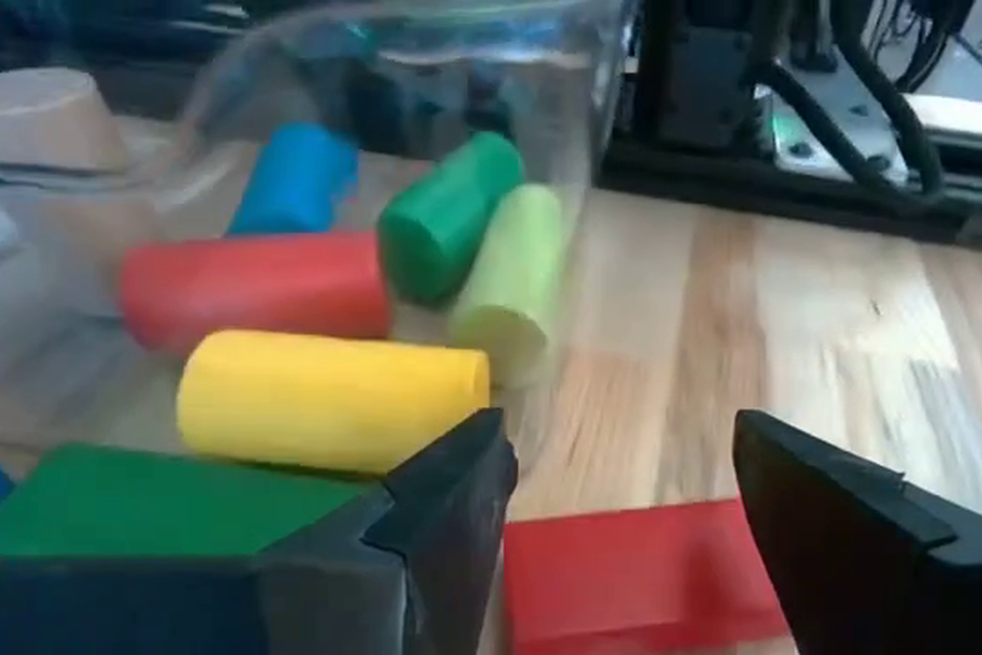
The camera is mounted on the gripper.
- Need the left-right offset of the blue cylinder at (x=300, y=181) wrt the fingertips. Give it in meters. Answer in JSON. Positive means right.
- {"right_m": -0.095}
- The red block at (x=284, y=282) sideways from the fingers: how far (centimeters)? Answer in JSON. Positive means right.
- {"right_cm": -8.5}
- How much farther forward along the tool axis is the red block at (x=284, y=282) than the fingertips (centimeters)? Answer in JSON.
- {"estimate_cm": 5.2}
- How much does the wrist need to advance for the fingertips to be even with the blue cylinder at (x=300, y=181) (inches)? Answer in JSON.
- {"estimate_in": 3.7}
